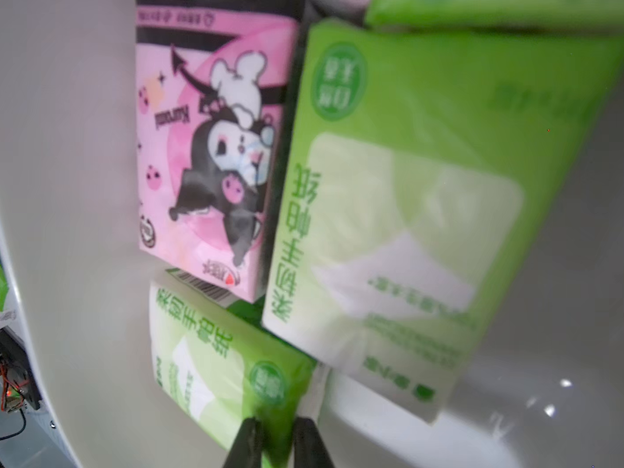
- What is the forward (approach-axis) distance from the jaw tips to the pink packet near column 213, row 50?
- Around 2.1cm forward.
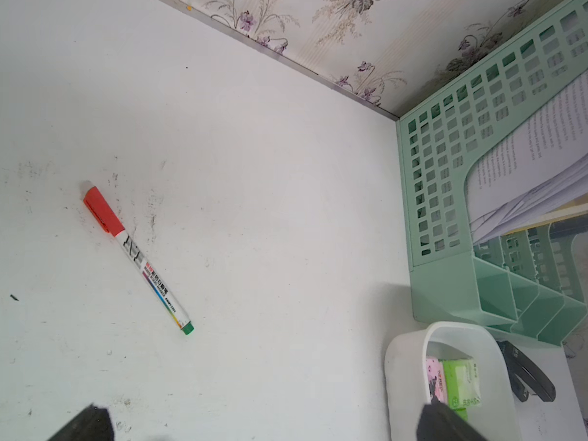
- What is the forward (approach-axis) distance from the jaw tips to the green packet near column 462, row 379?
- Around 22.9cm forward.
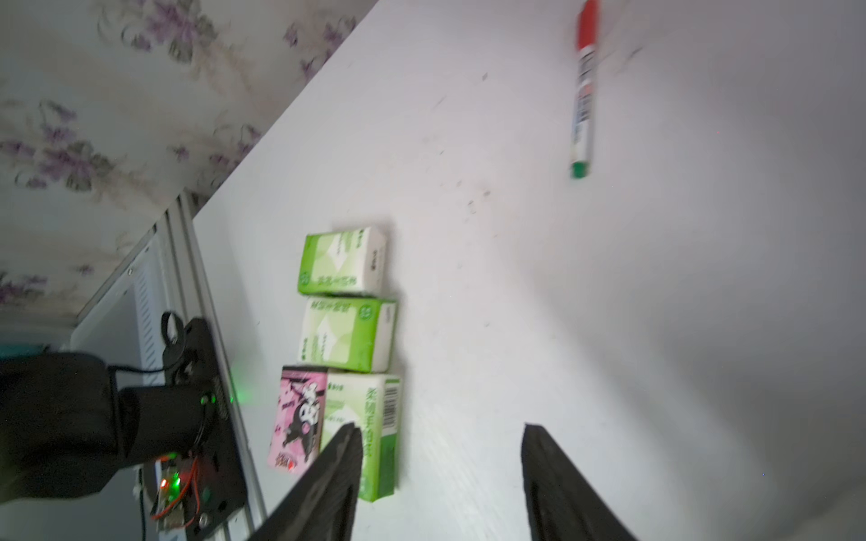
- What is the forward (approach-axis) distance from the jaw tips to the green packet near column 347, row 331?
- Around 12.6cm forward.
